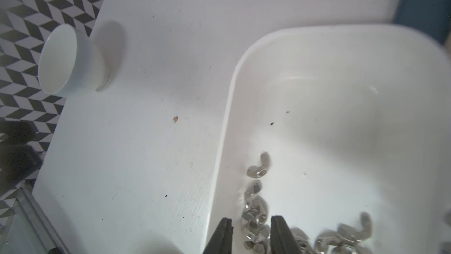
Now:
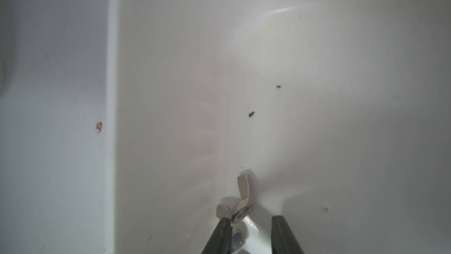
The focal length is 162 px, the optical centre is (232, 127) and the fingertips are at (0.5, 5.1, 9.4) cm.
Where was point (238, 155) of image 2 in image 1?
[262, 143]
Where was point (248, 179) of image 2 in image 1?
[266, 156]
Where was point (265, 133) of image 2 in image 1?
[277, 134]
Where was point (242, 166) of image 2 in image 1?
[263, 150]
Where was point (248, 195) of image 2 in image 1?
[265, 164]
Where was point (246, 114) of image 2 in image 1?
[269, 123]
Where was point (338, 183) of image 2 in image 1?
[309, 161]
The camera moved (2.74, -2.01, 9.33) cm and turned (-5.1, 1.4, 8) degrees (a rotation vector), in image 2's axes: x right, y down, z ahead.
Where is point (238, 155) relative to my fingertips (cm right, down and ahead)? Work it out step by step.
Match in image 1: (262, 143)
Lens distortion: small
With the camera's turn undone = (262, 143) rotated by (5.1, -1.4, -8) degrees = (259, 125)
Shift in y = 125 − 155 = -30 px
Pixels from centre = 125 − 127 = -2 px
Depth = (focal length × move down − pixels from centre × move ahead) / shift = (162 × (-2.01) − (-2) × 9.33) / (-30) = (-325.62 − (-18.66)) / (-30) = -306.96 / (-30) = 10.2 cm
Right of the camera ≈ 0.3 cm
Down from the camera ≈ 1.6 cm
From the fingertips = (right, down, depth) − fingertips = (0.3, 1.6, 10.2) − (0.5, 5.1, 9.4) = (-0.2, -3.5, 0.8) cm
If I closed now, would that point be between the fingertips? no
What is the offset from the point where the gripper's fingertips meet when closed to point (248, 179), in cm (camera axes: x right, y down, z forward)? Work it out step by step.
Match in image 1: (266, 156)
Lens distortion: small
With the camera's turn undone = (266, 156) rotated by (5.1, -1.4, -8) degrees = (264, 137)
Shift in y = 137 − 179 = -42 px
Pixels from centre = 137 − 127 = 10 px
Depth = (focal length × move down − pixels from centre × move ahead) / shift = (162 × (-2.01) − 10 × 9.33) / (-42) = (-325.62 − 93.3) / (-42) = -418.92 / (-42) = 10.0 cm
Right of the camera ≈ 0.9 cm
Down from the camera ≈ 3.0 cm
From the fingertips = (right, down, depth) − fingertips = (0.9, 3.0, 10.0) − (0.5, 5.1, 9.4) = (0.4, -2.1, 0.6) cm
If I closed now, would that point be between the fingertips? maybe
